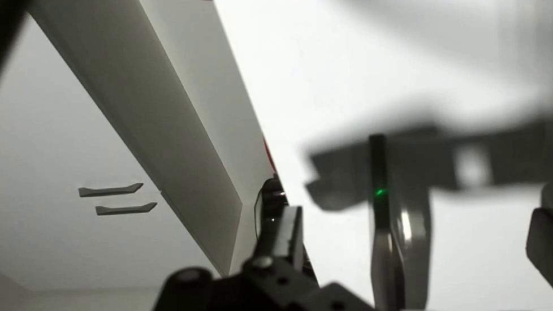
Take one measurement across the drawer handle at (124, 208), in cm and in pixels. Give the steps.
Actual span ≈ 15.2 cm
Edge pixels: (96, 211), (153, 207)
Apparent span = √((153 − 96)² + (211 − 207)²) = 57 px
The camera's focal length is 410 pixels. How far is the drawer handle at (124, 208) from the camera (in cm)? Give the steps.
Depth = focal length × actual span / apparent span = 410 × 15.2 / 57 = 109.3 cm
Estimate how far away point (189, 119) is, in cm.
115.5
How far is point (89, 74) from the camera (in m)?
0.800
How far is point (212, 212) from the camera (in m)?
1.317
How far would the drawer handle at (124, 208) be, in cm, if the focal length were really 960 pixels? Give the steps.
Depth = focal length × actual span / apparent span = 960 × 15.2 / 57 = 256.0 cm
